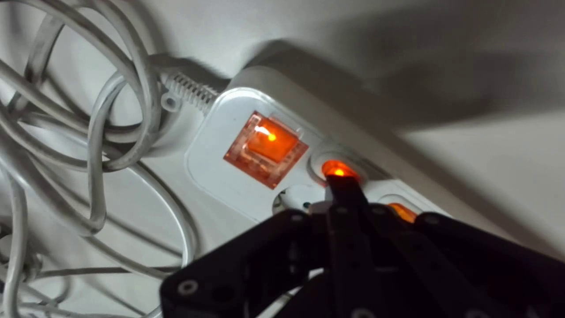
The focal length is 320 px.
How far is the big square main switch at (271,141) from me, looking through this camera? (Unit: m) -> Approximately 0.164 metres.
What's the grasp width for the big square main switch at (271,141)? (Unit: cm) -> Looks like 3.2 centimetres.
